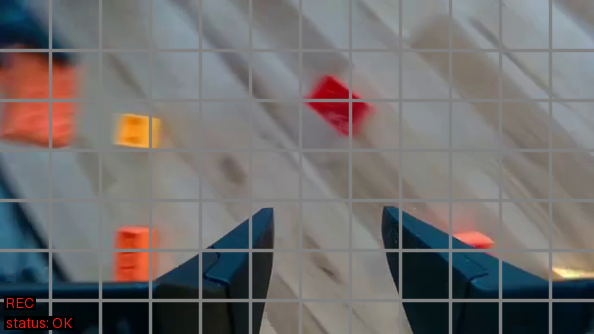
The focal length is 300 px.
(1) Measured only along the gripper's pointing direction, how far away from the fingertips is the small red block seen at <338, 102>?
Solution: approximately 6.2 inches
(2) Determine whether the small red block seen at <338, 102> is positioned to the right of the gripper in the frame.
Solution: yep
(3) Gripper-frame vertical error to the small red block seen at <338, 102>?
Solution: up by 0.7 inches
